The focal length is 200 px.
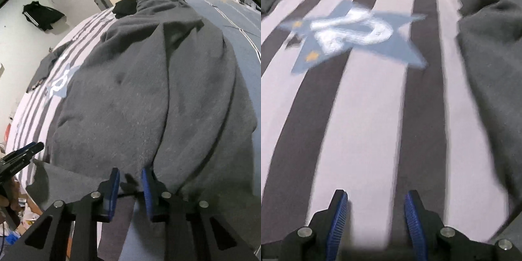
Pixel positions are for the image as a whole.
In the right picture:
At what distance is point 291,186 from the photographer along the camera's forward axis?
12.9 cm

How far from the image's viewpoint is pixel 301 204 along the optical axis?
0.407 feet

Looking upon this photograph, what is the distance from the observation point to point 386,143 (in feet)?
0.495

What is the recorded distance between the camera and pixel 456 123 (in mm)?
163

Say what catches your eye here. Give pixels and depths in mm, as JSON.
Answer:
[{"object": "striped cover", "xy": [286, 125], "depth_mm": 153}]

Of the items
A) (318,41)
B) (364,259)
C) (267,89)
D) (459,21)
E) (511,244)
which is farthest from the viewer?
(459,21)

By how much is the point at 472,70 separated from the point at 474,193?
0.409ft

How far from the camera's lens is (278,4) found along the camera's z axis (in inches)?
10.94

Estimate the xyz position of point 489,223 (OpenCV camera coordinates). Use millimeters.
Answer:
(77, 70, 126)

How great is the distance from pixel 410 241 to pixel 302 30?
274 millimetres

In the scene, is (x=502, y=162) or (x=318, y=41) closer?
(x=502, y=162)

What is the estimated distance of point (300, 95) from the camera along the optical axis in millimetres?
169

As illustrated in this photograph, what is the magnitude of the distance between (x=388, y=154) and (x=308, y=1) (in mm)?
315

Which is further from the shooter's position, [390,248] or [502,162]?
[502,162]

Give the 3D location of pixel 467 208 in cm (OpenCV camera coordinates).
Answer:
(5.8, 5.7, 13.1)

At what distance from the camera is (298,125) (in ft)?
0.506

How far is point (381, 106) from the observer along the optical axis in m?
0.166

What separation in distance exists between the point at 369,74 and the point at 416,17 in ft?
0.437
